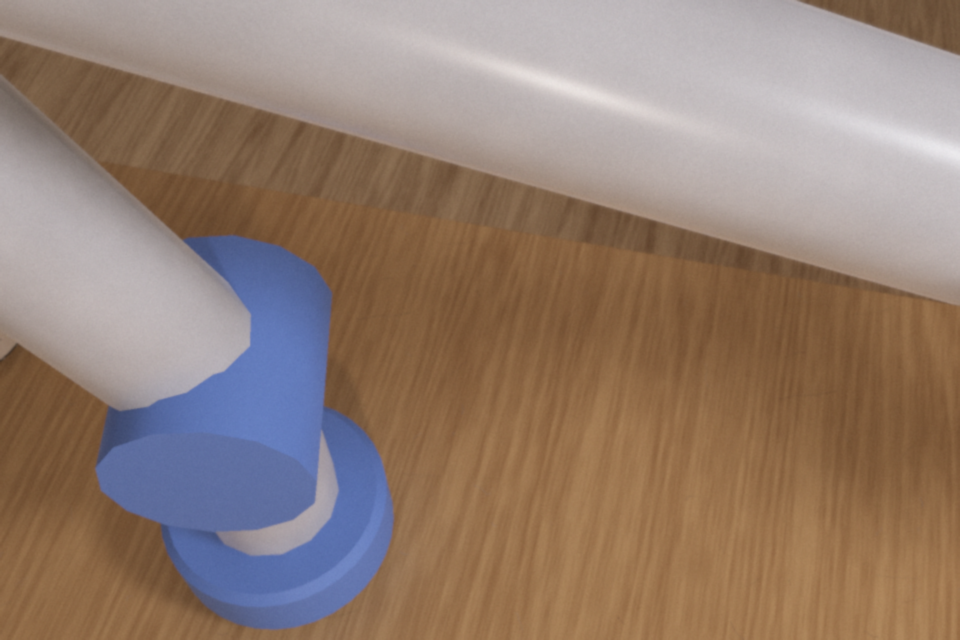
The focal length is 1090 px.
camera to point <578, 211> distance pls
68.6 inches

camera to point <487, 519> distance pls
20.1 inches

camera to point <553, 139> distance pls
9.3 inches

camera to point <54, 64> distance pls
79.3 inches

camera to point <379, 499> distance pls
18.9 inches

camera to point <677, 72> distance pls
9.1 inches

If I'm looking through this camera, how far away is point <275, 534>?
17.8 inches

